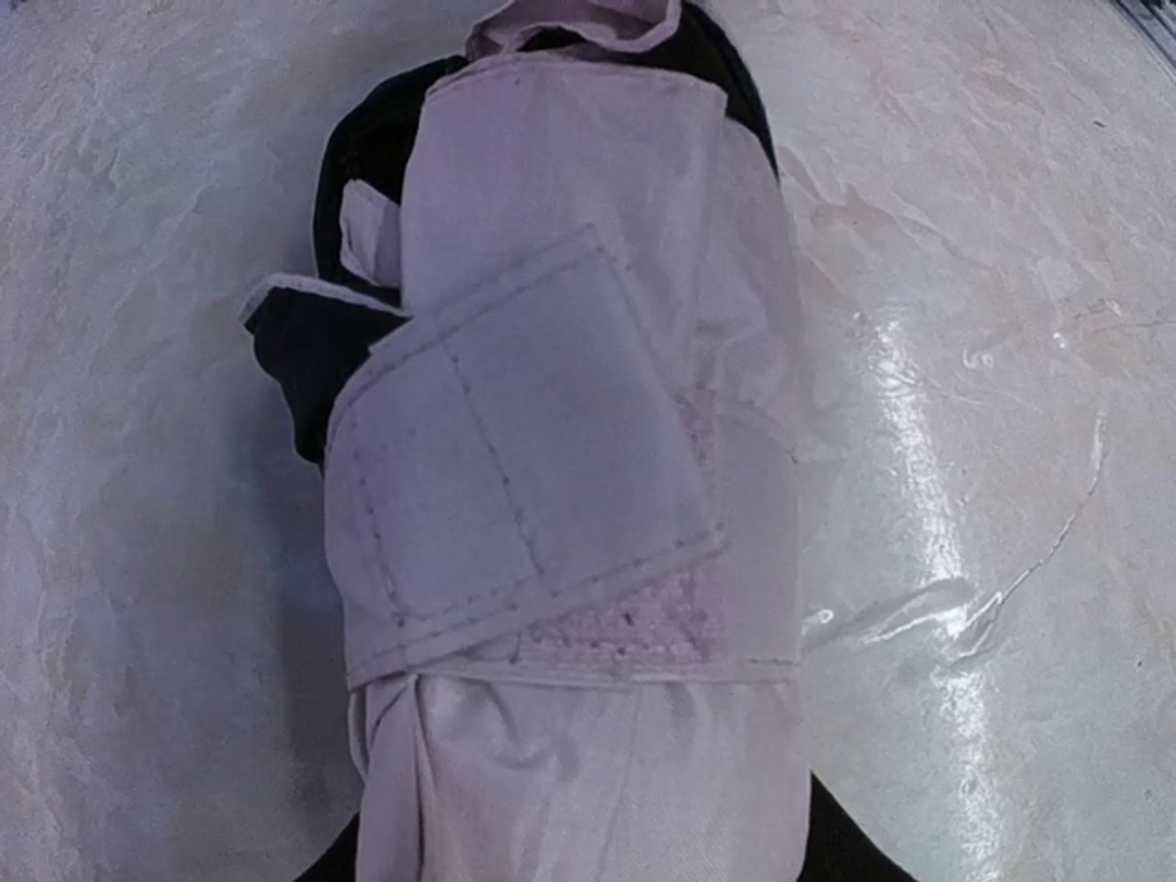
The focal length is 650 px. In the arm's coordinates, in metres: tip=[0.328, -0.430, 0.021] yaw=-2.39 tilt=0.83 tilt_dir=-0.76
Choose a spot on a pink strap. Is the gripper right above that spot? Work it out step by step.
Pink strap: pixel (524, 497)
Where the gripper would land: (597, 763)
Error right in the picture: about -0.004 m
Error up in the picture: about 0.032 m
Picture right, in the arm's axes = (cos(yaw), sin(yaw)) = (cos(-2.39), sin(-2.39)) = (-0.731, -0.683)
Picture up, in the arm's axes = (-sin(yaw), cos(yaw)) = (0.683, -0.731)
Move = error right * picture right + error up * picture up = -0.004 * (-0.731, -0.683) + 0.032 * (0.683, -0.731) = (0.025, -0.021) m
Goal = tip + move = (0.328, -0.430) + (0.025, -0.021) = (0.353, -0.451) m
Length of the move = sqrt(0.025^2 + (-0.021)^2) = 0.033 m
Lined up (within 0.02 m)? 0.033 >= 0.02, so no
